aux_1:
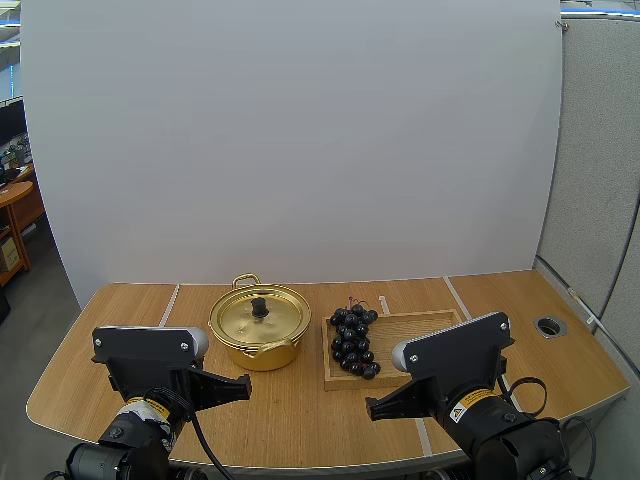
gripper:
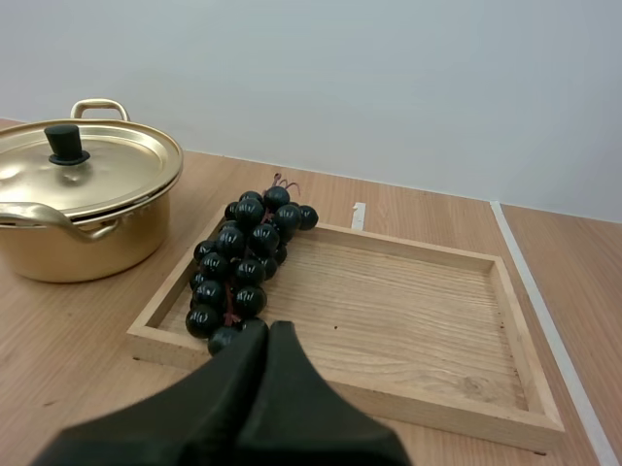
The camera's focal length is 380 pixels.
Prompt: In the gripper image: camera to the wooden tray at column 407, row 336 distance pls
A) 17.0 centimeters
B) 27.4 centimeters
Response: B

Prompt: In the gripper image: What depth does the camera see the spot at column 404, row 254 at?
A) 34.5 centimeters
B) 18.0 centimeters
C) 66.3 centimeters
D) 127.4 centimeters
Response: A

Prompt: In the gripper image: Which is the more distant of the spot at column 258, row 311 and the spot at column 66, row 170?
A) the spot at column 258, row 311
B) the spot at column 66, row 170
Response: B

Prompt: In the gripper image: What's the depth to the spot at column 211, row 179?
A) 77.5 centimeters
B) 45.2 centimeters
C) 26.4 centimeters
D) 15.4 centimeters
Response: B

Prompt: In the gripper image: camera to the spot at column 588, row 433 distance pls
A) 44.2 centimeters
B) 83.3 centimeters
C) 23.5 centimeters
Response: C

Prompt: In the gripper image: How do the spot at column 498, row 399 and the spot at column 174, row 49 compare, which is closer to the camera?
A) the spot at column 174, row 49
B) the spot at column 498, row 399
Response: B

